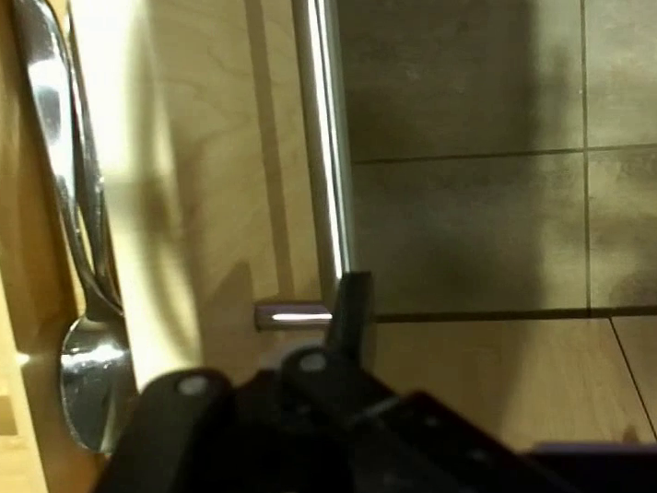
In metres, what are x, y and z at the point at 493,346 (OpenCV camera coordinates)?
(0.200, 0.121, 0.804)

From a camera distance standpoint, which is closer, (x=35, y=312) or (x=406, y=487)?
(x=406, y=487)

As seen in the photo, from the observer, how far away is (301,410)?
4.34 inches

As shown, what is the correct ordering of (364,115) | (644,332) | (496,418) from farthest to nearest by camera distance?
1. (364,115)
2. (644,332)
3. (496,418)

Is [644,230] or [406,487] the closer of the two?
[406,487]

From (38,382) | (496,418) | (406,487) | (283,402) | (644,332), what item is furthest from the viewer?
(644,332)

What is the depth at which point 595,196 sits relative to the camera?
0.905 m

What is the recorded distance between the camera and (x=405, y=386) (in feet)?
2.426

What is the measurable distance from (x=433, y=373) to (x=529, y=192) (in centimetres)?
32.2

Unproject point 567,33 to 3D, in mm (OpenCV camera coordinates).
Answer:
(316, -284, 857)

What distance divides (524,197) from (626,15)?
27.7cm

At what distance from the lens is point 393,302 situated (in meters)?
1.022

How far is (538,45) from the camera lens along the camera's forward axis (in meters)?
0.870

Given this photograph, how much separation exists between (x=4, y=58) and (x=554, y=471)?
21.7 centimetres

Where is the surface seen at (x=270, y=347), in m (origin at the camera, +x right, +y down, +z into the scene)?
(-0.017, 0.031, 0.213)

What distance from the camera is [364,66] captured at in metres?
0.935

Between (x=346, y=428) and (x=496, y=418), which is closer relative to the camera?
(x=346, y=428)

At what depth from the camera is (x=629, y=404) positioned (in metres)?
0.635

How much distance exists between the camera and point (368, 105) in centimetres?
94.8

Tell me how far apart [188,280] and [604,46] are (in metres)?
0.837

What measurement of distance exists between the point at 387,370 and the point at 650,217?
1.437 ft

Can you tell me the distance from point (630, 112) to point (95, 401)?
2.673ft

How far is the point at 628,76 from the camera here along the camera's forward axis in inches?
33.55
